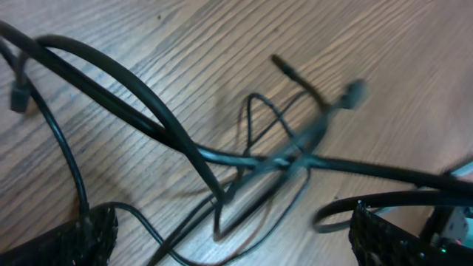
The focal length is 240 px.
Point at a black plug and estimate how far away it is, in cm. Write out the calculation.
Location: (20, 91)
Opposite edges: (18, 111), (21, 85)
Apparent span = sqrt((21 - 18)^2 + (111 - 85)^2) = 26 px
Physical span: about 1.9 cm
Depth = focal length * physical span / apparent span = 240 * 1.9 / 26 = 17.5 cm
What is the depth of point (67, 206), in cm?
18.3
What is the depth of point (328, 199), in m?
0.31
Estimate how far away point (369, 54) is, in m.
0.35
